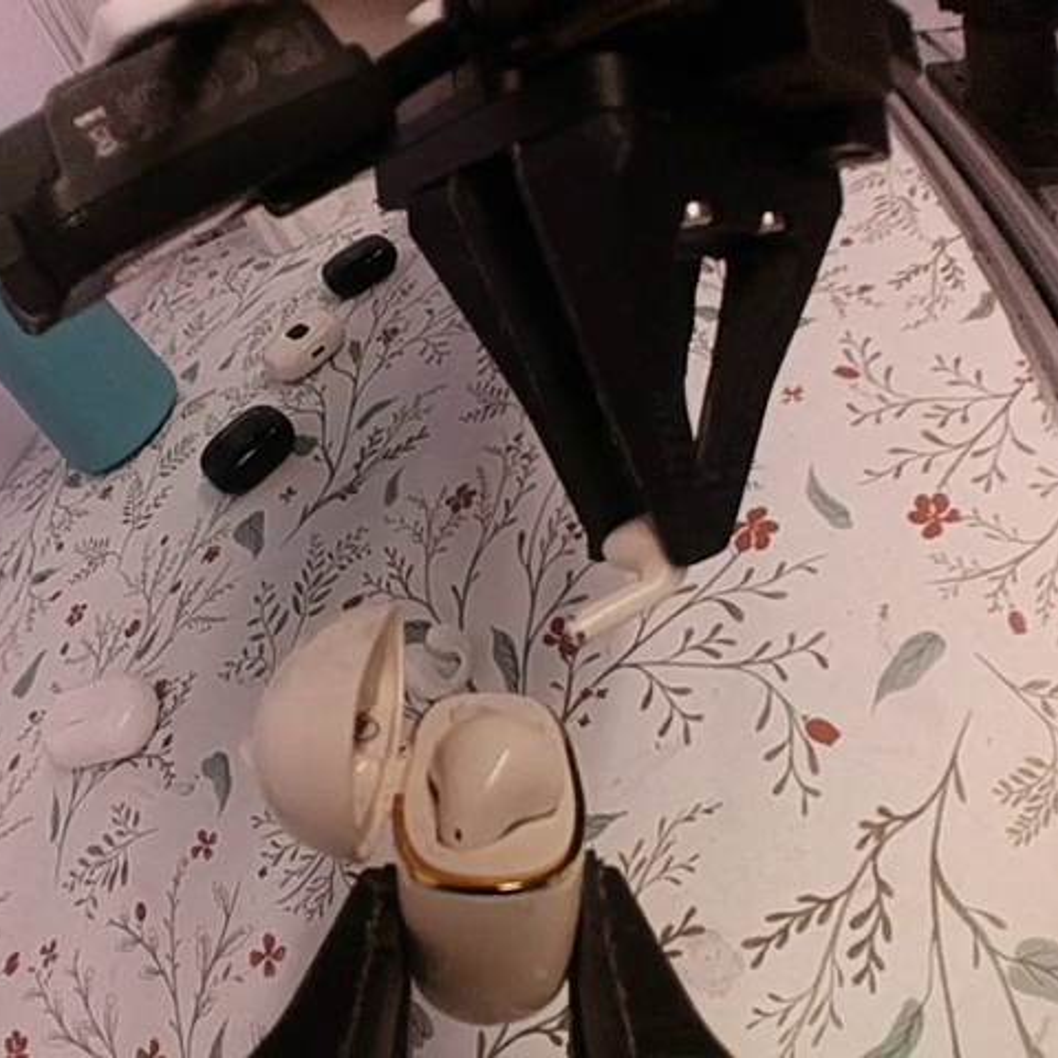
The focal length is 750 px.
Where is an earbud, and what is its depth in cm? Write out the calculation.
Pixel: (497, 765)
Opposite edges: (430, 785), (566, 765)
Apparent size = √((566 − 430)² + (785 − 765)²) = 137 px
True size ≈ 1.5 cm
Distance from the camera = focal length × true size ÷ apparent size = 750 × 1.5 ÷ 137 = 8.2 cm
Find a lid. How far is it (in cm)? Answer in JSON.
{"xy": [325, 737], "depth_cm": 7.3}
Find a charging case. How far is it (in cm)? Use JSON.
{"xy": [490, 913], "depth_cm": 7.0}
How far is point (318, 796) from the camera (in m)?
0.07
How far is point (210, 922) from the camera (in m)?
0.22
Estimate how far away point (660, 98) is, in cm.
9.5
